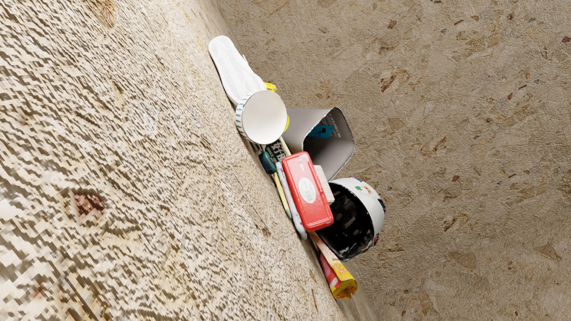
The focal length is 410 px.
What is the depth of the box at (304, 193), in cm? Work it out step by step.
Edges: (290, 154), (317, 230)
True span ≈ 20.0 cm
Apparent span = √((317 − 290)² + (230 − 154)²) = 81 px
Depth = focal length × true span / apparent span = 410 × 20.0 / 81 = 101.2 cm
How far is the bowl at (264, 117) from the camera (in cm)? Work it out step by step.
Edges: (262, 90), (262, 144)
True span ≈ 11.8 cm
Apparent span = 144 − 90 = 54 px
Depth = focal length × true span / apparent span = 410 × 11.8 / 54 = 89.6 cm
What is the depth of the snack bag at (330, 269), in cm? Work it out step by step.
Edges: (313, 231), (340, 299)
True span ≈ 20.7 cm
Apparent span = √((340 − 313)² + (299 − 231)²) = 73 px
Depth = focal length × true span / apparent span = 410 × 20.7 / 73 = 116.3 cm
